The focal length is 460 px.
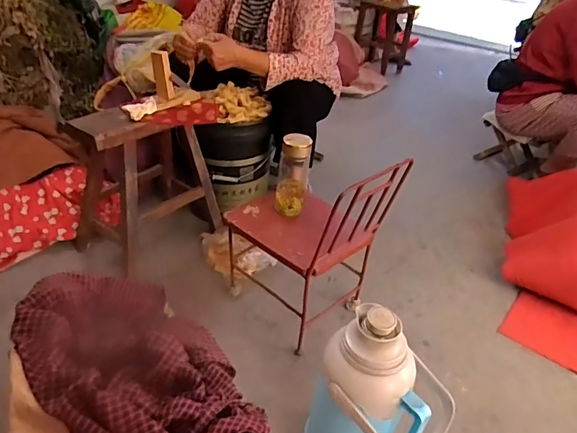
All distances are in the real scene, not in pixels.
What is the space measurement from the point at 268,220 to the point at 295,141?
0.200 metres

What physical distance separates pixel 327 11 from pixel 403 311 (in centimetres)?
87.1

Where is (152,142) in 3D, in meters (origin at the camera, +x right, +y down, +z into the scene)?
(-0.430, -0.234, 1.458)

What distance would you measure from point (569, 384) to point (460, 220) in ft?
2.011

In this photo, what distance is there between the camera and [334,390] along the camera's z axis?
72.6 cm

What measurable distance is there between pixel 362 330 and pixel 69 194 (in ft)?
3.332

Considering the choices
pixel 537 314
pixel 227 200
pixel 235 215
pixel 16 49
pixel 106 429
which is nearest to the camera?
pixel 106 429

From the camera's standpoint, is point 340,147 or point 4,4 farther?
point 340,147

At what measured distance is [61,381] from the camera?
1.766 feet

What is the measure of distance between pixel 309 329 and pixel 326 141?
1225mm

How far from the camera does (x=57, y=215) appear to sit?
134.0 centimetres

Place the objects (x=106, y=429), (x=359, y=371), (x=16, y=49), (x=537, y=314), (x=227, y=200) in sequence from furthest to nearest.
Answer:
(x=16, y=49) → (x=227, y=200) → (x=537, y=314) → (x=359, y=371) → (x=106, y=429)

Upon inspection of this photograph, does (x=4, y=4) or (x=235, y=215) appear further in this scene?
(x=4, y=4)

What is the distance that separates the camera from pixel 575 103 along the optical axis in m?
1.663

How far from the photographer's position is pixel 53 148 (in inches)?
54.18

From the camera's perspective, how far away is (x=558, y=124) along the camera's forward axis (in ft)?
5.784

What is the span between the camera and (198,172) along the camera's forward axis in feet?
4.306

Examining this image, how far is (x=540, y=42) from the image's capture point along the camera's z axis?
173.0 cm

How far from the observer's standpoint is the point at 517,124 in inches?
73.94

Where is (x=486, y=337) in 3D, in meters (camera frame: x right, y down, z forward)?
(0.513, 0.312, 1.194)

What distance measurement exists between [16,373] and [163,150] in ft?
3.075

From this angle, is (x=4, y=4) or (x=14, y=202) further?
(x=4, y=4)

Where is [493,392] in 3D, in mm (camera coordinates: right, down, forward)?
(477, 410, 1072)
